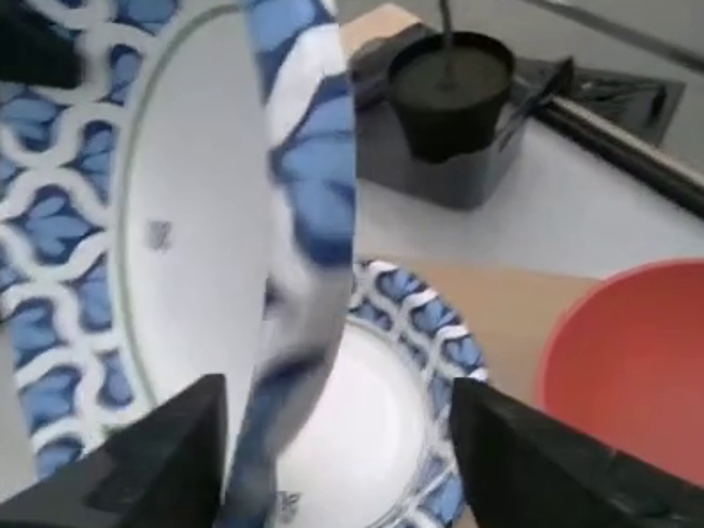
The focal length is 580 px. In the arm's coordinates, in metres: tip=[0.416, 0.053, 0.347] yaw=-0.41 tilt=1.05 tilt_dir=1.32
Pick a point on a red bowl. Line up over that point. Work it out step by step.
Red bowl: pixel (694, 371)
Where the gripper would land: (340, 400)
Error right in the picture ≈ 0.140 m
Error up in the picture ≈ 0.087 m
Picture right, in the arm's axes = (cos(yaw), sin(yaw)) = (cos(-0.41), sin(-0.41)) = (0.917, -0.399)
Picture up, in the arm's axes = (-sin(yaw), cos(yaw)) = (0.399, 0.917)
Move = error right × picture right + error up × picture up = 0.140 × (0.917, -0.399) + 0.087 × (0.399, 0.917) = (0.163, 0.024) m
New position = tip + move = (0.416, 0.053) + (0.163, 0.024) = (0.579, 0.077) m
Distance to move = √(0.163² + 0.024²) = 0.165 m
Lined up before the move (within 0.02 m)? 0.165 ≥ 0.02, so no
